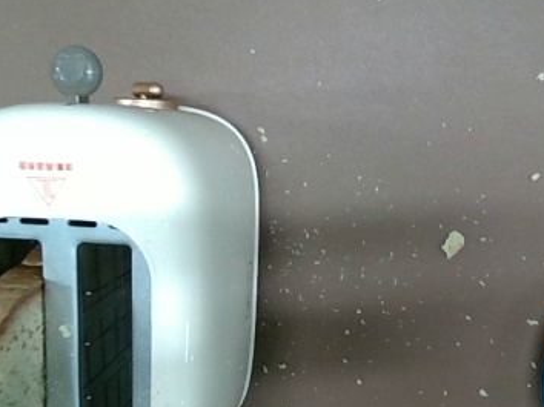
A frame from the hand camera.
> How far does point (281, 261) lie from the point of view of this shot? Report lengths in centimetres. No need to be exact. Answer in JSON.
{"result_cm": 43}
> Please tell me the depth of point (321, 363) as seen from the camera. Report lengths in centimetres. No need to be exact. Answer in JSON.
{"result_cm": 44}
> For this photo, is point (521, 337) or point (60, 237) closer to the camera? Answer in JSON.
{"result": "point (60, 237)"}
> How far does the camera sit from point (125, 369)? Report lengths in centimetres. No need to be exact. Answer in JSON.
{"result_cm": 35}
